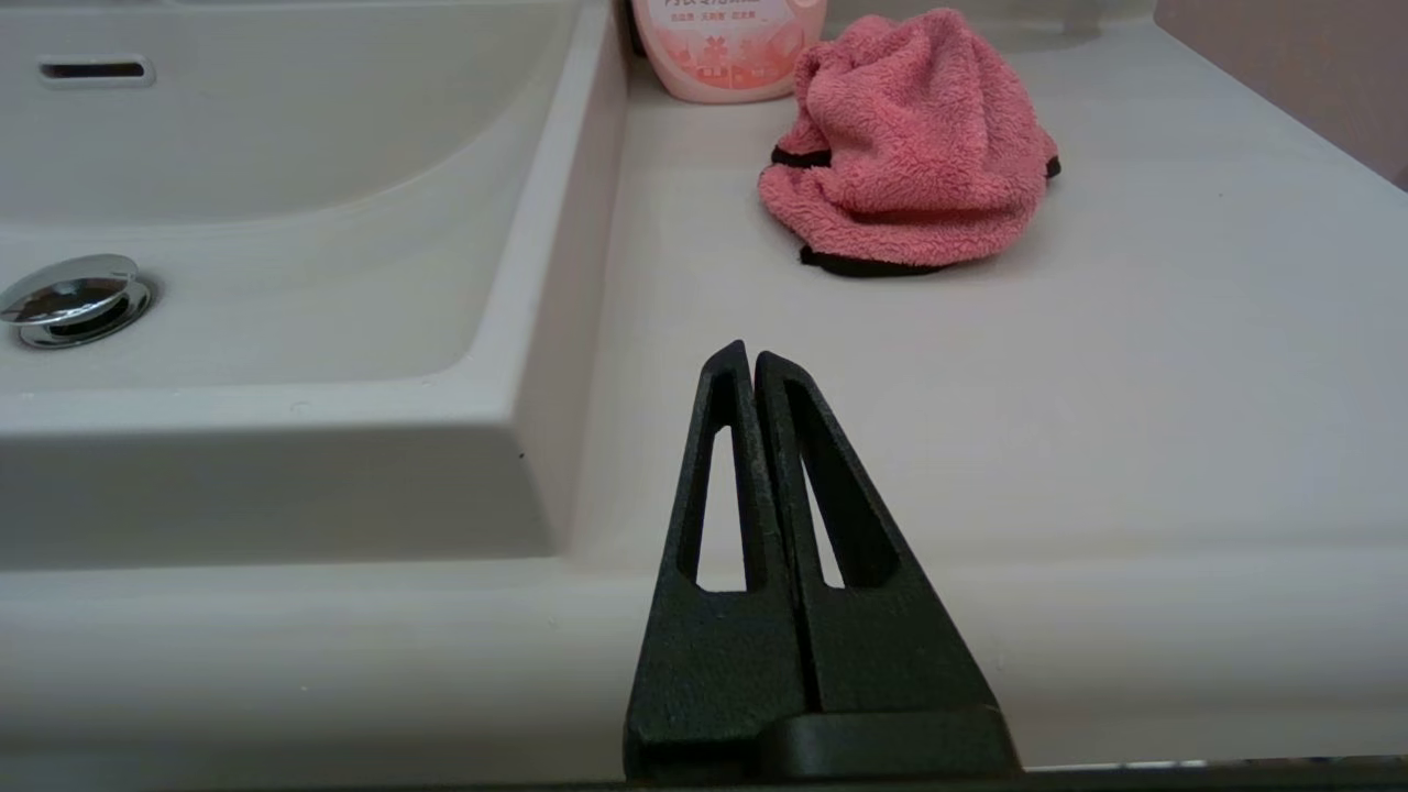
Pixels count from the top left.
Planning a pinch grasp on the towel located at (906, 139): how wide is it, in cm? 11.9
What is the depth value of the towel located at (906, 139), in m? 0.282
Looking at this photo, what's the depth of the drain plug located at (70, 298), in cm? 38.4
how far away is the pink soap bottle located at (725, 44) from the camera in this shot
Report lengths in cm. 39.5
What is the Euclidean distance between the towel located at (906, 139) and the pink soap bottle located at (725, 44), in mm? 163
